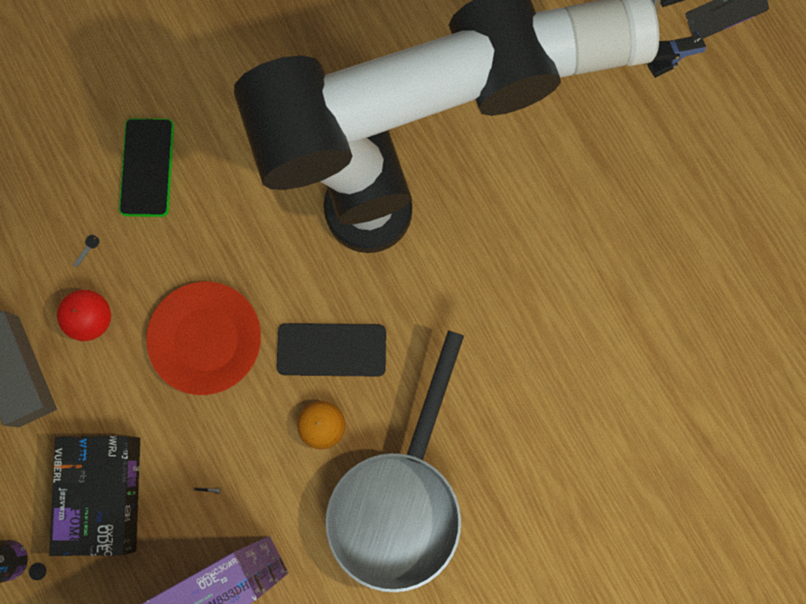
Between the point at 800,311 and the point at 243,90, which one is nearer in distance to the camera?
the point at 243,90

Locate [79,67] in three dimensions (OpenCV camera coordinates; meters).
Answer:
(-0.476, -0.345, 1.430)

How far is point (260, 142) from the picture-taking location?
3.121 feet

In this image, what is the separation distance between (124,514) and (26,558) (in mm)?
164

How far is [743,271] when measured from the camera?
137.0 centimetres

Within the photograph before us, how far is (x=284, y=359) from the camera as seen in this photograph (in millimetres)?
1345

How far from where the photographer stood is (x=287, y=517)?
131.6 centimetres

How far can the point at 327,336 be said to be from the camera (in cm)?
135.0

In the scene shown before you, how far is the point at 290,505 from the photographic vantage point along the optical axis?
1319 millimetres

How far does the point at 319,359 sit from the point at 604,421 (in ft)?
1.32

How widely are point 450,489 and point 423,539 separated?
0.387 ft

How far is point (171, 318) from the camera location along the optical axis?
1.35 meters

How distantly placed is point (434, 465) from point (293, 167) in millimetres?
536

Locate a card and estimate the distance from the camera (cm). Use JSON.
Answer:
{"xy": [722, 16], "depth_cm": 107.4}

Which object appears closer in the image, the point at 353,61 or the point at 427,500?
the point at 427,500

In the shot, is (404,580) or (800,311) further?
(800,311)

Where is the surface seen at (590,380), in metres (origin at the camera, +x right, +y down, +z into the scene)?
(0.260, 0.108, 1.345)

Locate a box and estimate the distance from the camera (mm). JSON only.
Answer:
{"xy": [94, 495], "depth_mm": 1263}

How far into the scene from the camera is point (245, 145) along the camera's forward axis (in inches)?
55.41
